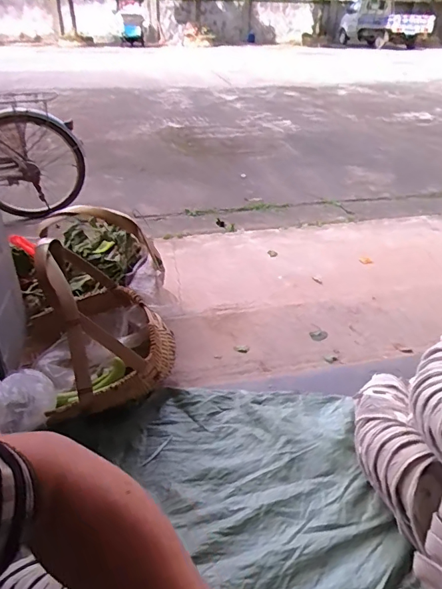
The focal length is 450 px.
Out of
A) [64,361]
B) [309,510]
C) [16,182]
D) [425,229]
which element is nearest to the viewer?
[309,510]

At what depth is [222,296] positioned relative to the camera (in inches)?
68.04

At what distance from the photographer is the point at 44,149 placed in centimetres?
255.5

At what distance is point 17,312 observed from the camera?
1.419 metres

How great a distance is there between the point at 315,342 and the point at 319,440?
0.437 meters

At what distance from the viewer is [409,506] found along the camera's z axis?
832 millimetres

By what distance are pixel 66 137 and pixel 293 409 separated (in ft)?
5.309

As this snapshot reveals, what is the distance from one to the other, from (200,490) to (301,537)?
0.228m

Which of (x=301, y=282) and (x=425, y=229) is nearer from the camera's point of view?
(x=301, y=282)

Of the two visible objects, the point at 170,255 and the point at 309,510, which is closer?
the point at 309,510

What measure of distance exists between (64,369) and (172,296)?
15.43 inches

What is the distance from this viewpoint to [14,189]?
7.000 feet

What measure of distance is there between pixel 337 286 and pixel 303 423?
80.7cm

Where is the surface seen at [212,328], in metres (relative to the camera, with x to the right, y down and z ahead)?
(-0.028, 0.115, 1.505)

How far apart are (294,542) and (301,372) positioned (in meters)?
0.527

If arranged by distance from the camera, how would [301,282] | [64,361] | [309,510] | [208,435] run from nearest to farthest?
[309,510]
[208,435]
[64,361]
[301,282]

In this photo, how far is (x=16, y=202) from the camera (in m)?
2.163

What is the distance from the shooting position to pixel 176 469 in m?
1.017

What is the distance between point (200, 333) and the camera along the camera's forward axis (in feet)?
4.838

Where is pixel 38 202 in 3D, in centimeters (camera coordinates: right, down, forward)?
(-89.9, -45.4, 221.6)

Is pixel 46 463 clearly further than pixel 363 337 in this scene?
No

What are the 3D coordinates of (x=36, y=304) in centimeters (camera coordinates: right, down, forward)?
(-58.6, 3.1, 143.4)

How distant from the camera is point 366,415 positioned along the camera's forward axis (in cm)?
103.2
